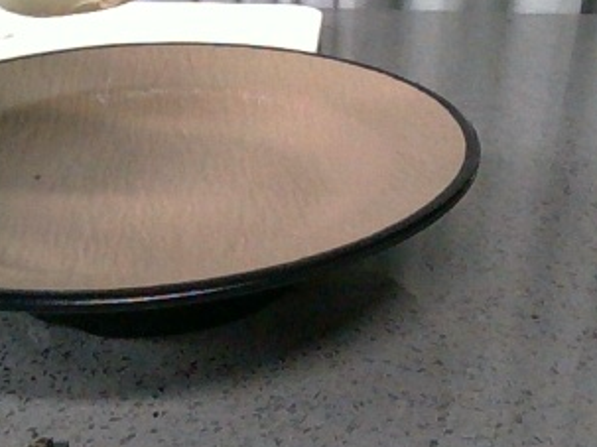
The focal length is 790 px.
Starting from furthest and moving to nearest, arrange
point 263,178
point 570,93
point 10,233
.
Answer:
point 570,93, point 263,178, point 10,233

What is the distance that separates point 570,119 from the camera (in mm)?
444

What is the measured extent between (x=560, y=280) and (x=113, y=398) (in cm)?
16.0

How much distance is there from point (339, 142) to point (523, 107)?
7.59 inches

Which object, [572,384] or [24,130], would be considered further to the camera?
[24,130]

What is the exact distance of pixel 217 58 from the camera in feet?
1.182

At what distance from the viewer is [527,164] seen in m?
0.380

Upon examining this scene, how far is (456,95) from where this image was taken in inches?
19.09

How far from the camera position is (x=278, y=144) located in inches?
12.84

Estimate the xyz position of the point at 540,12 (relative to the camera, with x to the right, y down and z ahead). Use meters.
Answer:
(0.217, -0.188, 0.714)

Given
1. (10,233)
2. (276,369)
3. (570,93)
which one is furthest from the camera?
(570,93)

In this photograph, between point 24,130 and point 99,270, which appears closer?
point 99,270

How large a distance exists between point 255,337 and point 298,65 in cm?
15.0

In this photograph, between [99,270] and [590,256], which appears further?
[590,256]

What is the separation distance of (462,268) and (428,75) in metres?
0.272

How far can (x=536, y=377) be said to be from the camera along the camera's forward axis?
8.91 inches

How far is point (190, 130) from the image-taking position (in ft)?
1.121

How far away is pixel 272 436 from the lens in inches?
8.00

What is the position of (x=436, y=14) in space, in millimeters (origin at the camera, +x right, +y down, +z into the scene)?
(122, -184, 710)

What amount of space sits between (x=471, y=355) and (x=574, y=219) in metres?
0.116

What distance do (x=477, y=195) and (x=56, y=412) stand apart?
0.208 m

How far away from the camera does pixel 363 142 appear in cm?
30.3

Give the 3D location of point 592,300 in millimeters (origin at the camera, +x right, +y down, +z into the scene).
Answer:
(101, 27, 266)
